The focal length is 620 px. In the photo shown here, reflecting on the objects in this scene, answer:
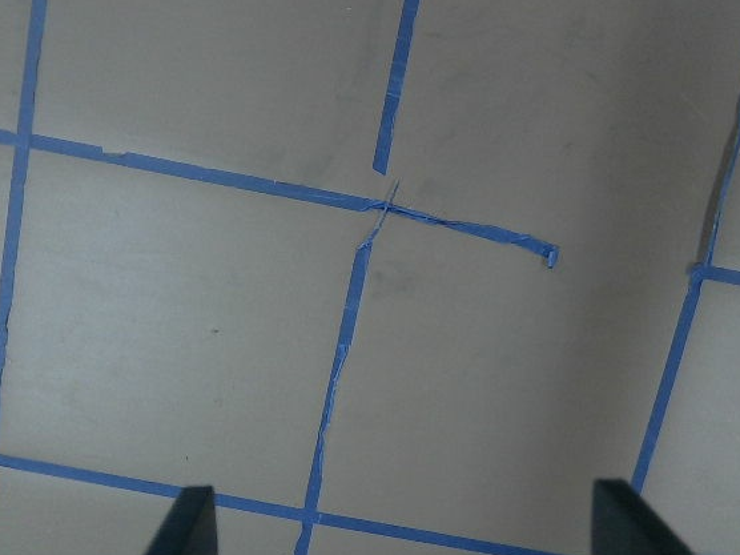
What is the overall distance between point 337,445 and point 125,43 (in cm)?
31.9

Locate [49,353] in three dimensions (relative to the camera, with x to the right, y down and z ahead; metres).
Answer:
(-0.233, 0.055, 0.443)

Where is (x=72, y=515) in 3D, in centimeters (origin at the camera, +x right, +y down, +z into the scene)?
(-22.7, 18.2, 46.4)

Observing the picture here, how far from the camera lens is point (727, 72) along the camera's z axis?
0.422m

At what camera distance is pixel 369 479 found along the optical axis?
0.465m

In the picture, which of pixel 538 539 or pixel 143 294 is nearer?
pixel 143 294

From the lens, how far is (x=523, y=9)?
1.352ft

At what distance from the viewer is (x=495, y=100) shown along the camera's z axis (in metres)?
0.421

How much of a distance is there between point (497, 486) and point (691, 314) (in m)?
0.189

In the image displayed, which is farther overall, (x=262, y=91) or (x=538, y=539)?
(x=538, y=539)

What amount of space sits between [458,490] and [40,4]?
1.480ft

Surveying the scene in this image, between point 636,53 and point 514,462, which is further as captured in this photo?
point 514,462

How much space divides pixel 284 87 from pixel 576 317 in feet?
0.859

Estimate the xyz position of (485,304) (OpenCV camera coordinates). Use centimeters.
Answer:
(8.2, 1.9, 44.5)

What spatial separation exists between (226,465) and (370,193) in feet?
0.749

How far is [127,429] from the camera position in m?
0.454

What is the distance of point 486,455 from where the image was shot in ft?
1.522

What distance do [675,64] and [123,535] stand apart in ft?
1.719

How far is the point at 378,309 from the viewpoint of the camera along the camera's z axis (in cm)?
44.3

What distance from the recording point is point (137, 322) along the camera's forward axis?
44.1 centimetres

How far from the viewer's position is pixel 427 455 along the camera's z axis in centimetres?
46.3
